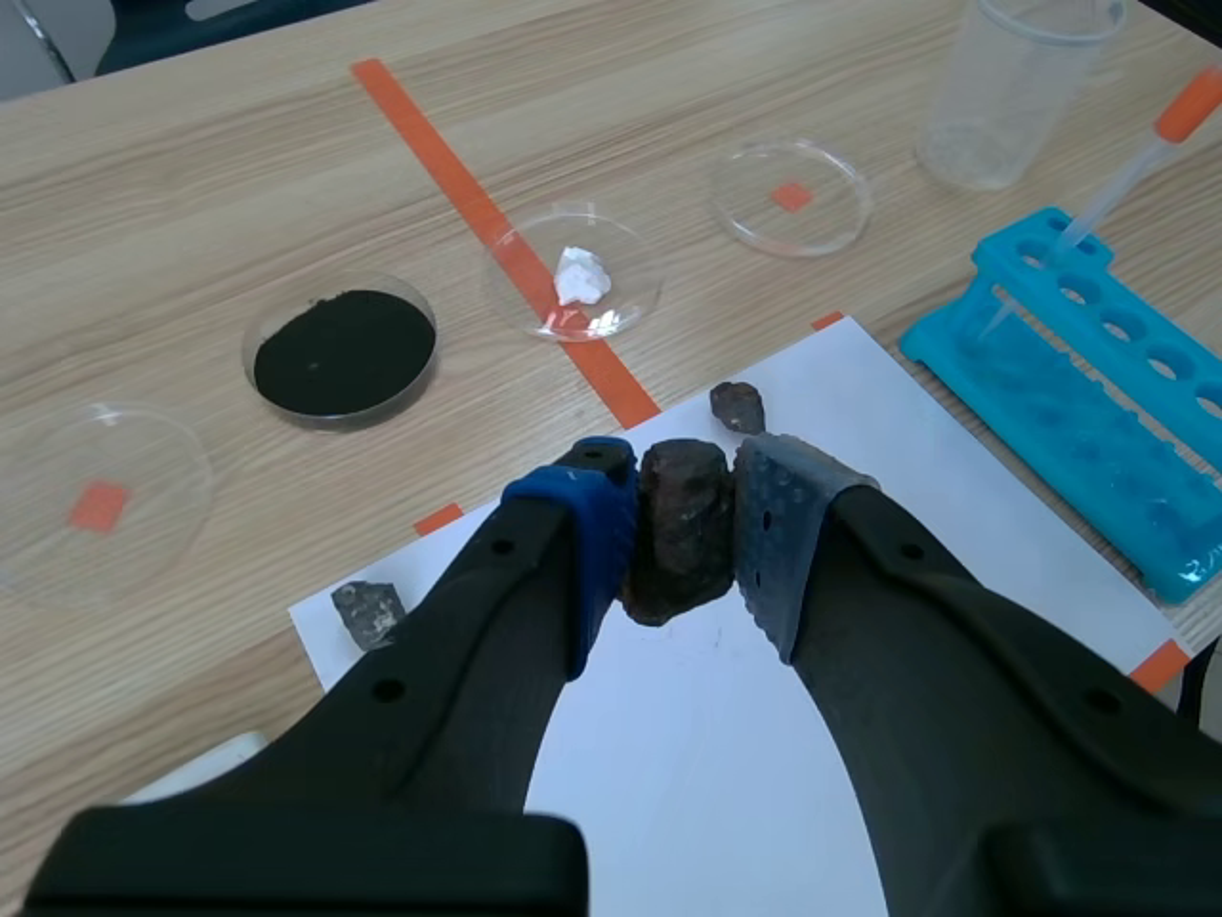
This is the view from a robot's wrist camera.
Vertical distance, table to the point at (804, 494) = 18 cm
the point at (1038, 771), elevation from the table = 20 cm
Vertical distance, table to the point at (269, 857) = 22 cm
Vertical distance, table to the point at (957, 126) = 3 cm
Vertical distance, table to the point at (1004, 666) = 20 cm
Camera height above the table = 28 cm
